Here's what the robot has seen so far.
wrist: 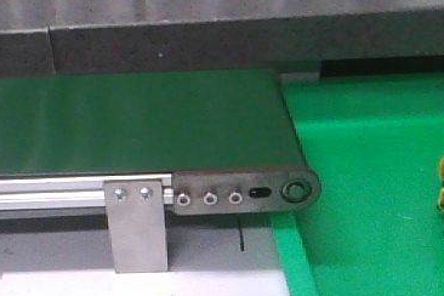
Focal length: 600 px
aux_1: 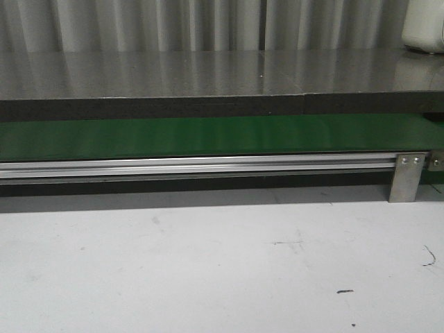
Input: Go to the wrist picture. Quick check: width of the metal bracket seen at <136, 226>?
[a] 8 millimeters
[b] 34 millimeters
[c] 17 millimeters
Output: [b] 34 millimeters
